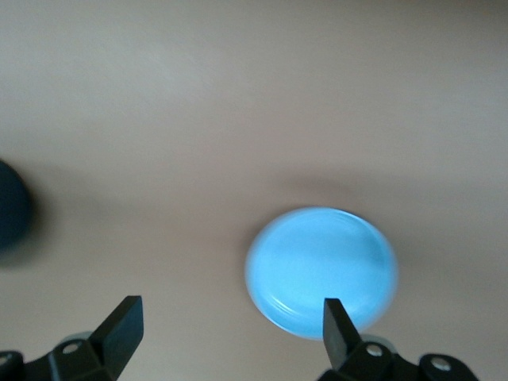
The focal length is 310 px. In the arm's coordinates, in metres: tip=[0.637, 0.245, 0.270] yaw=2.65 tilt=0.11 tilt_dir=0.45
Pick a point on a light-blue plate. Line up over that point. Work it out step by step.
Light-blue plate: pixel (314, 254)
Going straight down, the gripper lands at: (258, 194)
Error right in the image ≈ 0.079 m
Error up in the image ≈ -0.088 m
Image right, in the arm's axes = (cos(yaw), sin(yaw)) = (cos(2.65), sin(2.65)) = (-0.882, 0.472)
Image up, in the arm's axes = (-sin(yaw), cos(yaw)) = (-0.472, -0.882)
Move = error right × image right + error up × image up = 0.079 × (-0.882, 0.472) + (-0.088) × (-0.472, -0.882) = (-0.028, 0.115) m
New position = tip + move = (0.637, 0.245) + (-0.028, 0.115) = (0.609, 0.360) m
Distance to move = √((-0.028)² + 0.115²) = 0.118 m
Lined up already (within 0.02 m)? 0.118 ≥ 0.02, so no
